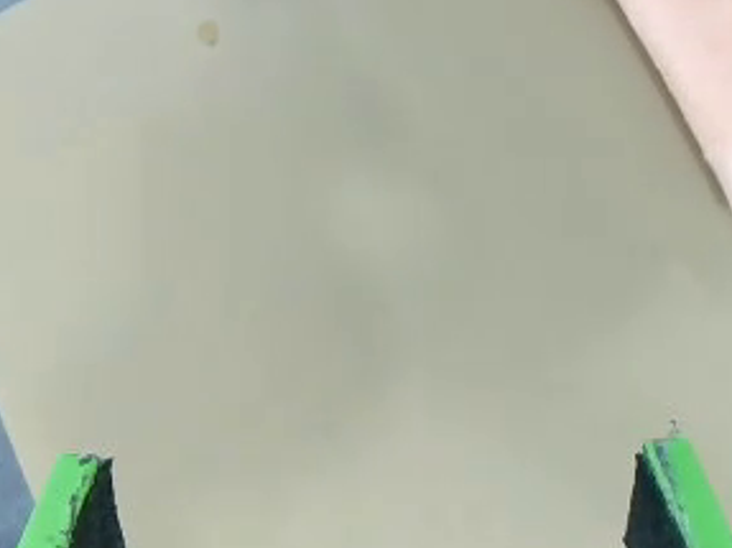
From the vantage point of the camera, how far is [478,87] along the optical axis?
0.65m

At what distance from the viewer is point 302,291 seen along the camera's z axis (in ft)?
2.10

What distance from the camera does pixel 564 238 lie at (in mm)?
633

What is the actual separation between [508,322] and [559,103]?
16.2cm

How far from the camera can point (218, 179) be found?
0.65m

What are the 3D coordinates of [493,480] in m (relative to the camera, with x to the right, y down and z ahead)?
(0.086, 0.141, 0.614)

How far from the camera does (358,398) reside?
2.057 feet

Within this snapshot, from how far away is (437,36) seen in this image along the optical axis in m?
0.66

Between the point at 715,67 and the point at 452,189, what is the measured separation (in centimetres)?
20.6

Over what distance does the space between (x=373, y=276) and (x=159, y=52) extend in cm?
23.5

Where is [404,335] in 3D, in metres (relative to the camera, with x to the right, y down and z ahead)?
(0.026, 0.042, 0.631)

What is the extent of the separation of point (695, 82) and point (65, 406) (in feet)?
1.65

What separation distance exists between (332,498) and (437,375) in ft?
0.36

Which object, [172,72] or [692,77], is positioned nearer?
[692,77]

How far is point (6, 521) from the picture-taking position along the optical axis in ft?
5.11

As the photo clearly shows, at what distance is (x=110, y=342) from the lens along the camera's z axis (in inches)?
25.32

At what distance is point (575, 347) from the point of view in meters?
0.62

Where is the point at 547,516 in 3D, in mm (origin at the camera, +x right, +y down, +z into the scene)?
(122, 166, 608)

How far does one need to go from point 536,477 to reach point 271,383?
0.19 metres

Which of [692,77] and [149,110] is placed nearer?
[692,77]
